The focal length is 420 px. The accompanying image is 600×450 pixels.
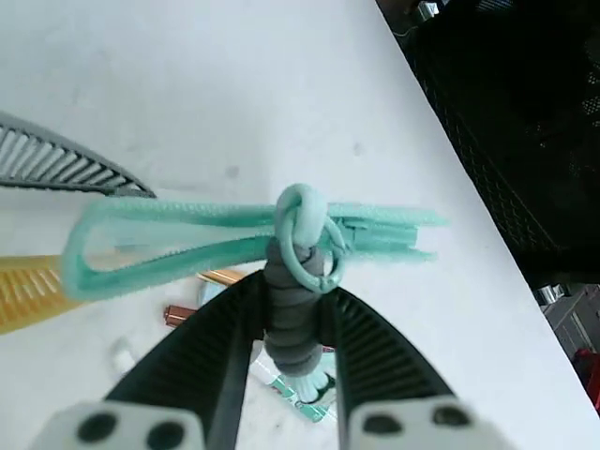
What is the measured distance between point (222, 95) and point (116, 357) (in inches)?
8.75

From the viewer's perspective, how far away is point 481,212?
46.9cm

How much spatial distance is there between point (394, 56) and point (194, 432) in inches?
18.20

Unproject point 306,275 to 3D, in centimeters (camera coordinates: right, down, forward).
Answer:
(-0.1, 1.5, 12.5)

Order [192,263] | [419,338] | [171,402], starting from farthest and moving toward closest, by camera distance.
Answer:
[419,338] → [192,263] → [171,402]

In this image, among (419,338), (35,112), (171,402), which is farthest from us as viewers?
(419,338)

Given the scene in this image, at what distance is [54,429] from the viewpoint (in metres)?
0.072

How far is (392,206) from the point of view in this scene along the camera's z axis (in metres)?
0.416

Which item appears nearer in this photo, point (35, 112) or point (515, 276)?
point (35, 112)

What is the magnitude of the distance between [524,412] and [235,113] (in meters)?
0.403

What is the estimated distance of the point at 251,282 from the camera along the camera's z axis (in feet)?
0.430

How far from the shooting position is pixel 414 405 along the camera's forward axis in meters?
0.080

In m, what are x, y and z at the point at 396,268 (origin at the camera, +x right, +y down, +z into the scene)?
(0.082, 0.041, 0.399)

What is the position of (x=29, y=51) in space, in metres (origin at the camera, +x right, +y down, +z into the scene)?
(-0.202, -0.126, 0.304)

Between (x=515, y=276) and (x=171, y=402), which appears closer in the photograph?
(x=171, y=402)

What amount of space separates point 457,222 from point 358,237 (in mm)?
333

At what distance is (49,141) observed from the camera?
0.144m

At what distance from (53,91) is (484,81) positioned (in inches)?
20.41

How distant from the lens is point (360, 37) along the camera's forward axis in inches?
17.68

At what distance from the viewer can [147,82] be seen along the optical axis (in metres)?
0.337

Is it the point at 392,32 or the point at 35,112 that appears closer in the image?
the point at 35,112

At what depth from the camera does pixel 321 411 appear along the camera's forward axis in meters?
0.324

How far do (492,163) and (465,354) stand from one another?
319 mm
